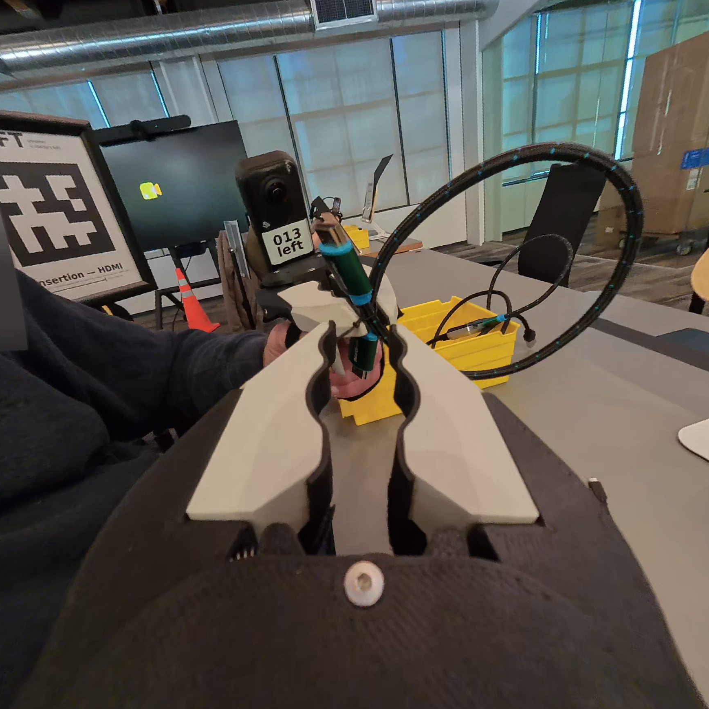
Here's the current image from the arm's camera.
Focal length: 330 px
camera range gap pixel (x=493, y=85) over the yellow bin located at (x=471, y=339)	13.0 ft
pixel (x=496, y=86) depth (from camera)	14.6 ft
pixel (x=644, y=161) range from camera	10.0 ft
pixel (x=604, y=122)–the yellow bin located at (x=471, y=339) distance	21.0 ft
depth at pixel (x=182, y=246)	11.6 ft
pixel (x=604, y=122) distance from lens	15.4 ft
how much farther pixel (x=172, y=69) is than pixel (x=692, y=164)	3.8 ft
